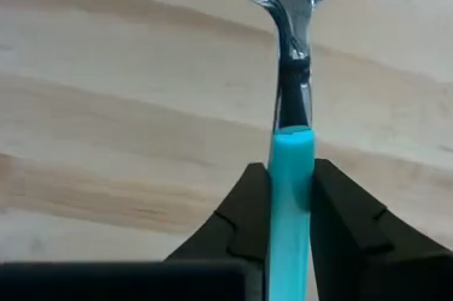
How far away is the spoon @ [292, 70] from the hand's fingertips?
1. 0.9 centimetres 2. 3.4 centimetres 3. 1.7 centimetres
2.
